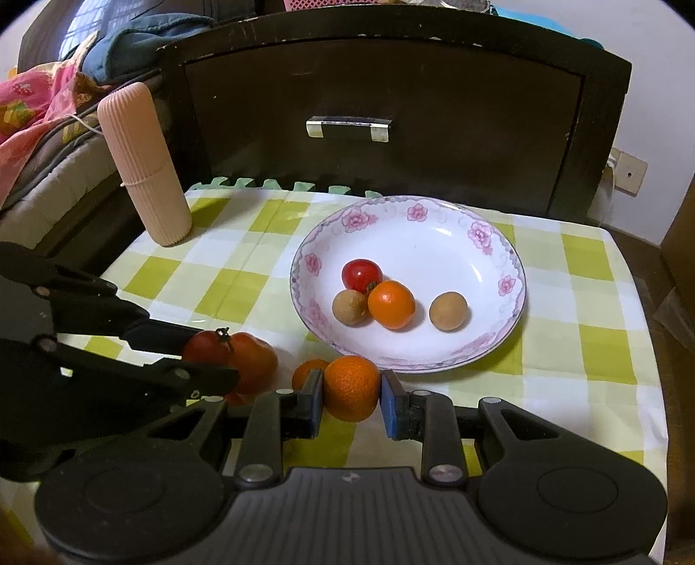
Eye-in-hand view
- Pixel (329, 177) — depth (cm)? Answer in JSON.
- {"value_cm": 37.1}
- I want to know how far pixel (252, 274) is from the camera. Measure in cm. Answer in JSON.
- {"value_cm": 29.8}
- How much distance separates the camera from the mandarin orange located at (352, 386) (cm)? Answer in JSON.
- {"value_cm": 12.9}
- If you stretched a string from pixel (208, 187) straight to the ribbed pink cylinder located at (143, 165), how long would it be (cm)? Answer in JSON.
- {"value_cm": 16.0}
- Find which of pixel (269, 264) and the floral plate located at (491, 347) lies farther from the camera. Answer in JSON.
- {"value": "pixel (269, 264)"}
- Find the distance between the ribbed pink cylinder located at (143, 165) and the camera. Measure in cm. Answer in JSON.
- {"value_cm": 25.0}
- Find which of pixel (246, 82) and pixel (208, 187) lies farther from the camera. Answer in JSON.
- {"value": "pixel (208, 187)"}
